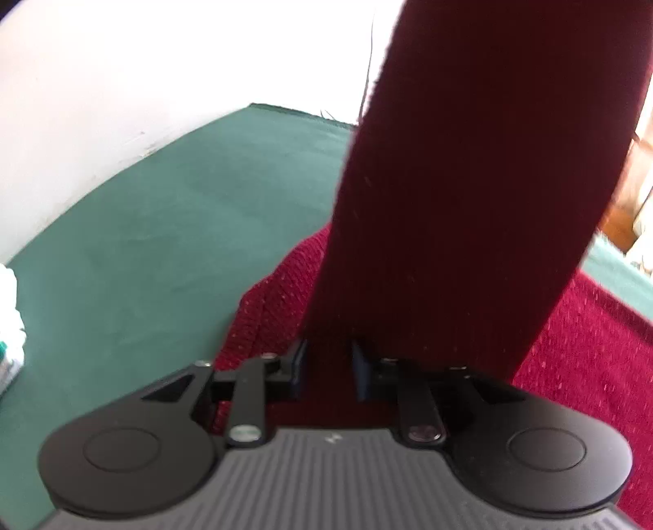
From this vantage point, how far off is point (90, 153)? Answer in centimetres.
26.8 cm.

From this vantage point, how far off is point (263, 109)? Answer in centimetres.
44.5 cm.

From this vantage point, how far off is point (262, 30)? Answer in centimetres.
37.4 cm.

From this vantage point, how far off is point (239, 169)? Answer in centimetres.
31.3 cm.

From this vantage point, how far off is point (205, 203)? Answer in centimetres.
26.8 cm.

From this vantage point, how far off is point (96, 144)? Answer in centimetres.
26.8 cm.

